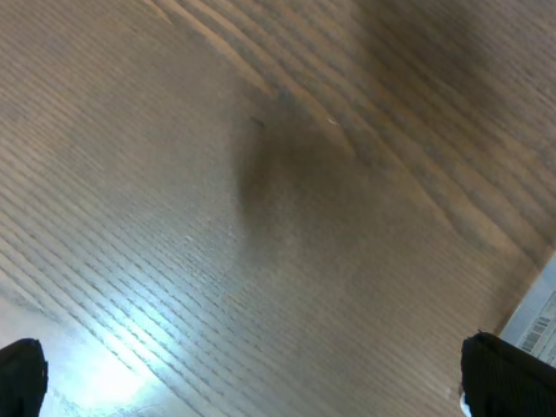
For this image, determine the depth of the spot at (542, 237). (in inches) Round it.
The spot at (542, 237) sits about 10 inches away.
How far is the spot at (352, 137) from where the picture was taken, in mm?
I'd estimate 248 millimeters.
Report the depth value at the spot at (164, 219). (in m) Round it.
It's roughly 0.24 meters from the lens.
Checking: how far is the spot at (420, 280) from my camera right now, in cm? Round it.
About 25 centimeters from the camera.
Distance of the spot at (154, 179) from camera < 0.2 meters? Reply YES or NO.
NO
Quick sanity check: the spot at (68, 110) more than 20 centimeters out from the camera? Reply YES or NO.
YES
